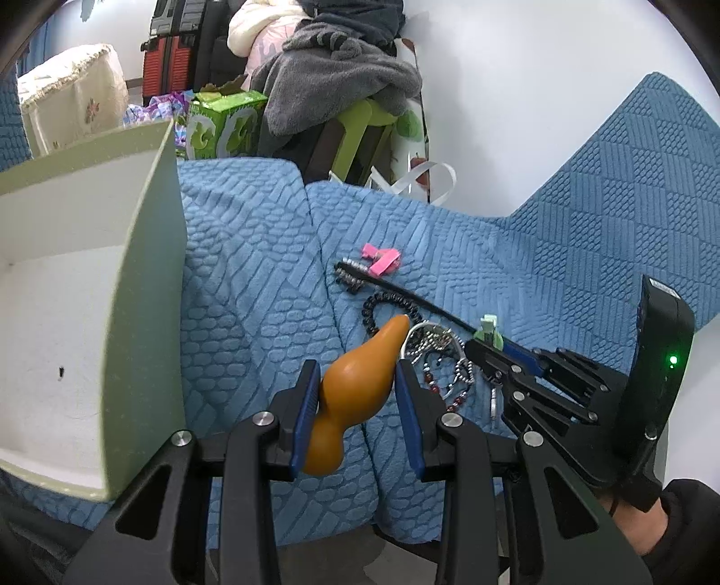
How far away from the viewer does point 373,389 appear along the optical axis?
0.344 ft

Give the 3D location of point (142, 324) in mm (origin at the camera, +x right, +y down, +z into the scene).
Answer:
(-79, 10, 80)

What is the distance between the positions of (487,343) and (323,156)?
58.9cm

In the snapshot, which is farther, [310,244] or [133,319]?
[310,244]

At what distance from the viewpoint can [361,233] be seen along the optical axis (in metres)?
0.273

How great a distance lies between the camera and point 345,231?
0.868ft

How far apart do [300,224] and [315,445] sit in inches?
7.63

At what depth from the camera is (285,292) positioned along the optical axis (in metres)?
0.203

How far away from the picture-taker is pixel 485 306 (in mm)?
298

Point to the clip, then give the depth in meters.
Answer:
[488,331], 0.190 meters

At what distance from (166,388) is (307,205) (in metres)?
0.211

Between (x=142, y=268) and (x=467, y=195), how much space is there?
0.675 metres

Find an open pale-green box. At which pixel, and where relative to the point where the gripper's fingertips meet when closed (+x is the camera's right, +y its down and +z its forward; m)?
(148, 293), offset (-0.085, -0.036, -0.041)

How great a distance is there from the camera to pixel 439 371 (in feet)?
0.725

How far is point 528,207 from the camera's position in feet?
1.272

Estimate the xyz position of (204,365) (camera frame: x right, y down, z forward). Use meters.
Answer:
(-0.098, 0.045, 0.156)

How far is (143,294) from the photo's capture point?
0.274ft

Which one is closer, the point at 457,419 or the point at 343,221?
the point at 457,419

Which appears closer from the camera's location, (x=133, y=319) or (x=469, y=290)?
(x=133, y=319)
